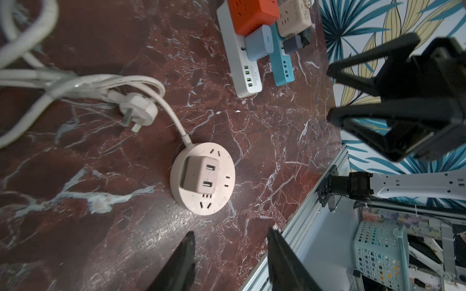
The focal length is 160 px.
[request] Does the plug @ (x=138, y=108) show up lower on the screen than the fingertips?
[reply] No.
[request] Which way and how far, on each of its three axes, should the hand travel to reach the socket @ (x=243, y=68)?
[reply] Move 0.8 in to the right, 2.8 in up and 10.7 in forward.
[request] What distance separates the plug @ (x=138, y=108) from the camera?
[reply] I'd estimate 7.1 in.
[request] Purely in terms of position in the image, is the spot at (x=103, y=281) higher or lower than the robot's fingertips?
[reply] The spot at (x=103, y=281) is lower in the image.
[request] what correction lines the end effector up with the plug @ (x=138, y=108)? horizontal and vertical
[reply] Just 4.1 in to the left and 1.6 in up.
